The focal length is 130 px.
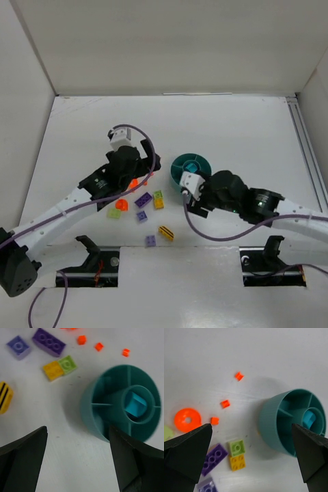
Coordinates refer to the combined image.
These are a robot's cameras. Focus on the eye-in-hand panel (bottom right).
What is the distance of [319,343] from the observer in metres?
0.464

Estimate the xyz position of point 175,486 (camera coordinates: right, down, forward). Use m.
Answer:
(-0.045, 0.049, 0.088)

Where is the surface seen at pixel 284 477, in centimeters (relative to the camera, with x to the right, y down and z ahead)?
(10.7, 18.6, 35.7)

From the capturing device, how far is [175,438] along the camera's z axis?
103mm

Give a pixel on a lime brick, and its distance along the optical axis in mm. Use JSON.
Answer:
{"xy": [237, 447], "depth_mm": 297}

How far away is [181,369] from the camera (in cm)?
28.6

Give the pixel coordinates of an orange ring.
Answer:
[187,419]

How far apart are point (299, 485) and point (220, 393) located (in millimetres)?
343

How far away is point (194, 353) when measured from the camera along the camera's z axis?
29.8 centimetres

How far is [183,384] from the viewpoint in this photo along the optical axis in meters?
0.285

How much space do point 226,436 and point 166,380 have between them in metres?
0.165

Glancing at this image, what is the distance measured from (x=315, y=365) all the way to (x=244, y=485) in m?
0.433

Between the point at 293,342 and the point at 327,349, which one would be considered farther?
the point at 327,349

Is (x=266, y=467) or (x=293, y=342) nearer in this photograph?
(x=266, y=467)

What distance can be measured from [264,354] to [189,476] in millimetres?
347

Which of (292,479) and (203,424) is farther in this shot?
(292,479)

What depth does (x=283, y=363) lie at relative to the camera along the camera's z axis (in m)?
0.391

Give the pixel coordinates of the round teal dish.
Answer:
(292, 422)

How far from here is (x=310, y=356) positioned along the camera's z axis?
1.445ft

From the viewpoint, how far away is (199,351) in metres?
0.303
